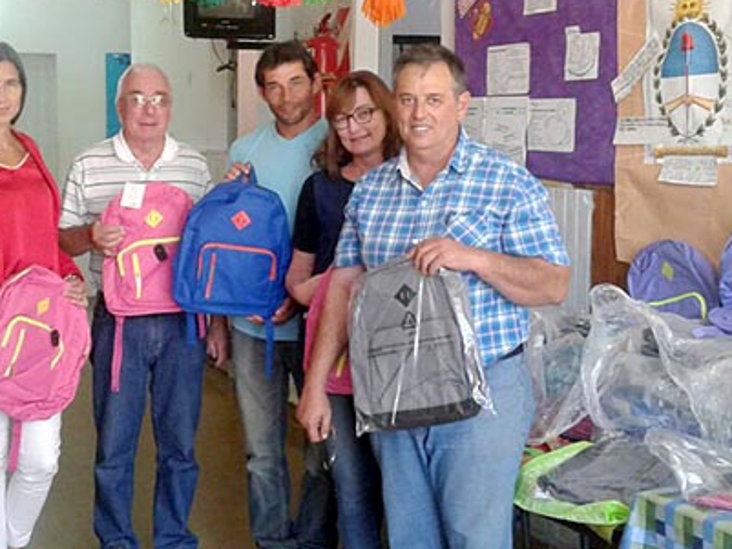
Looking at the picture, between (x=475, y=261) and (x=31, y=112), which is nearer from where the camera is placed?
(x=475, y=261)

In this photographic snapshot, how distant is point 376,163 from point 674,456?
999 mm

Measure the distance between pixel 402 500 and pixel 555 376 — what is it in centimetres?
80

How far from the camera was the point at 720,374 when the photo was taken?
2.61m

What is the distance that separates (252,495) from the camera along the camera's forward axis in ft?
9.98

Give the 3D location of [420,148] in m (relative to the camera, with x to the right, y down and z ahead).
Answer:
(0.11, -0.26, 2.25)

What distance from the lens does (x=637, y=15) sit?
10.8 feet

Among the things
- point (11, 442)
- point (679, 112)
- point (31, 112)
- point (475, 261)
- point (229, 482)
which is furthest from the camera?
point (31, 112)

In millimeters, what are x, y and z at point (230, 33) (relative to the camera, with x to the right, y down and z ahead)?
(-671, -1199, 5309)

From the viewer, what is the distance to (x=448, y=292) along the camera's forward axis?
2173mm

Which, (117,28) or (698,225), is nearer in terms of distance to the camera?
(698,225)

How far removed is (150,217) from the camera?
2.92 meters

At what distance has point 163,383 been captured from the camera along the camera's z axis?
304 centimetres

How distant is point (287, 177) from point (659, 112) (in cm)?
112

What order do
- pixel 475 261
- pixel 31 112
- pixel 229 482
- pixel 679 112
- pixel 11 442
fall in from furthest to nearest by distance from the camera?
pixel 31 112 > pixel 229 482 > pixel 679 112 > pixel 11 442 > pixel 475 261

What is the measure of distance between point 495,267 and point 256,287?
90 cm

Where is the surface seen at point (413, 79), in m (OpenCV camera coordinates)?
(0.10, -0.40, 2.23)

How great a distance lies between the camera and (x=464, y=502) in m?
2.30

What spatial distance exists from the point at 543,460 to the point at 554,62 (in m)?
1.55

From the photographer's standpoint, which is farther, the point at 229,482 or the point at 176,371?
the point at 229,482

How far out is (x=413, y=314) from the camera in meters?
2.19

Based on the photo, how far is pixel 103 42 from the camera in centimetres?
858

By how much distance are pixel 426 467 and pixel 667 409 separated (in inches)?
27.5
